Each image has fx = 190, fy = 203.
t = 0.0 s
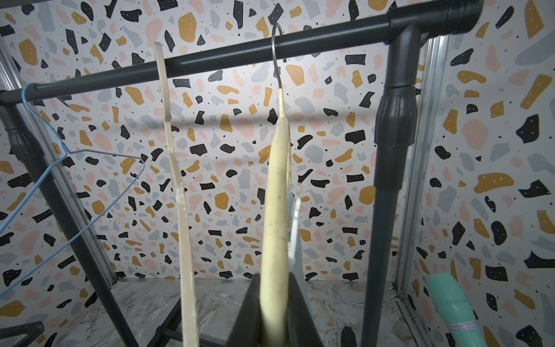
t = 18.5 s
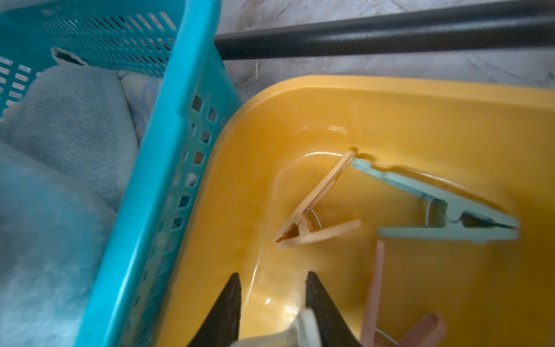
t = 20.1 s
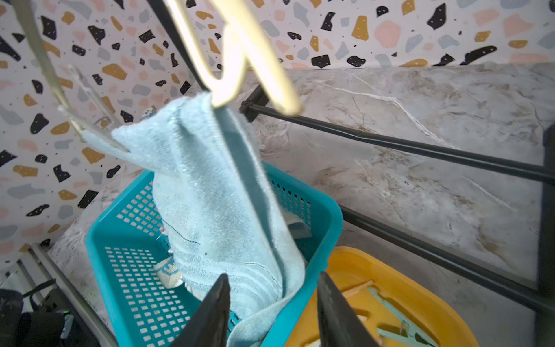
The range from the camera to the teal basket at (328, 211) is 22.7 centimeters.
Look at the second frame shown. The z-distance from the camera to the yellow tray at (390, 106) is 8.0 centimeters.
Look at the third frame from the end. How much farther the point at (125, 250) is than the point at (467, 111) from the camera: 38.6 centimeters.
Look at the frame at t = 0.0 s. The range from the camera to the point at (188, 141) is 63.9 centimeters.
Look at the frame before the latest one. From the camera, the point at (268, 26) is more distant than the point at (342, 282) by 6.0 centimeters.
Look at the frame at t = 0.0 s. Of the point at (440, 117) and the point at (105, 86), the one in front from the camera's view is the point at (105, 86).
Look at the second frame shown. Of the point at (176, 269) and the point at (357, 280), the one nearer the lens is the point at (176, 269).
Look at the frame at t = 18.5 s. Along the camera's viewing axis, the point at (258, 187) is 13.9 centimeters out.
